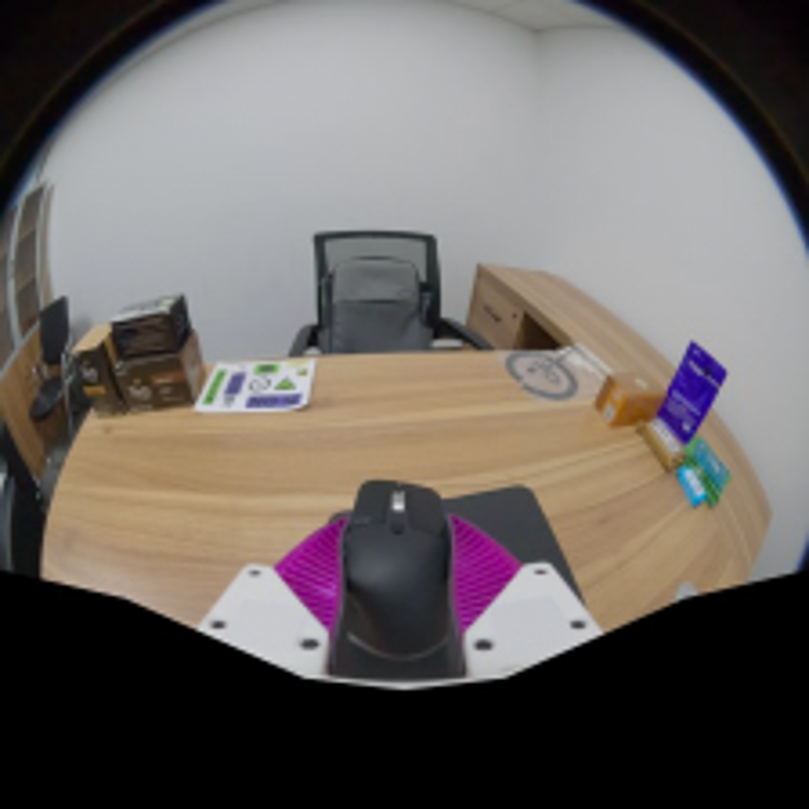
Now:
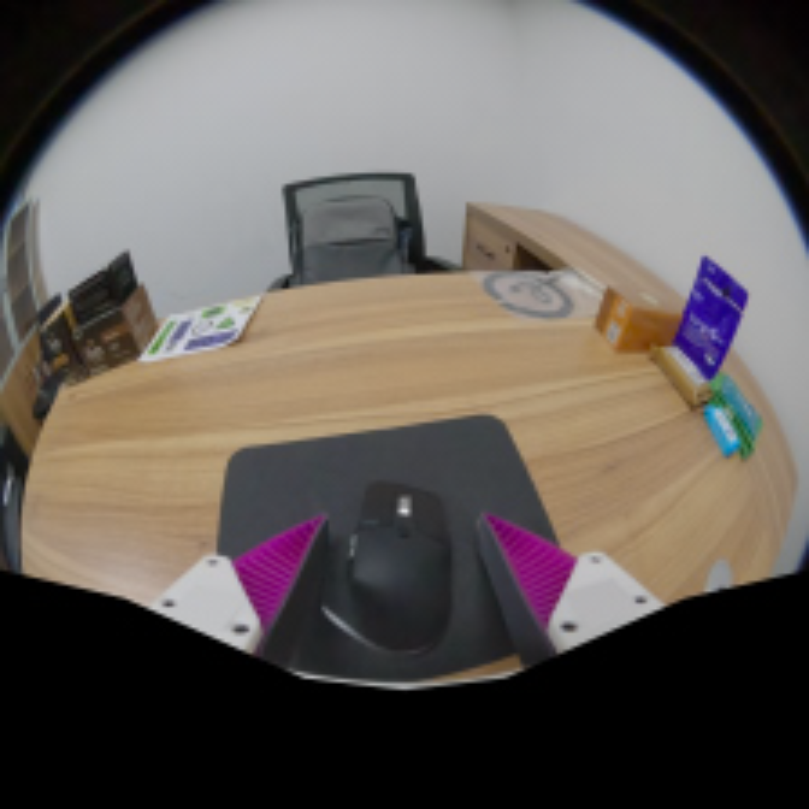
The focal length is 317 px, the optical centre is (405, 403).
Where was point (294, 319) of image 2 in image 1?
[353, 390]
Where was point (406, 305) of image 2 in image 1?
[447, 384]
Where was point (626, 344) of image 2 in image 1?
[618, 421]
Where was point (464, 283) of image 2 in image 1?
[491, 363]
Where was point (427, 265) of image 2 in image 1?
[442, 326]
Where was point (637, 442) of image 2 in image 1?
[623, 501]
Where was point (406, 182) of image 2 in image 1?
[428, 243]
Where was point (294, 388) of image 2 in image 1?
[371, 459]
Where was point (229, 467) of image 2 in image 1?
[330, 526]
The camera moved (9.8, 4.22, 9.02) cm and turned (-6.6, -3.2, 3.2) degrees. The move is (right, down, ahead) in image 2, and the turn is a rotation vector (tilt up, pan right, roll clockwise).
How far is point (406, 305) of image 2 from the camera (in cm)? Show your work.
Match in image 1: (447, 384)
Lens distortion: small
With the camera's turn undone = (447, 384) rotated by (6.6, 3.2, -3.2) degrees = (464, 344)
Parallax in x = 464 - 406 = 58 px
Pixels from centre = 464 - 405 = 59 px
Depth = (focal length · move right - pixels from centre · move ahead) / parallax = (317 · 9.8 - 59 · 9.02) / 58 = (3106.6 - 532.18) / 58 = 2574.42 / 58 = 44.4 cm
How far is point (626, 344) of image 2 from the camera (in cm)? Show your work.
Match in image 1: (618, 421)
Lens distortion: too large to triangulate
Estimated depth ≈ 37.5 cm
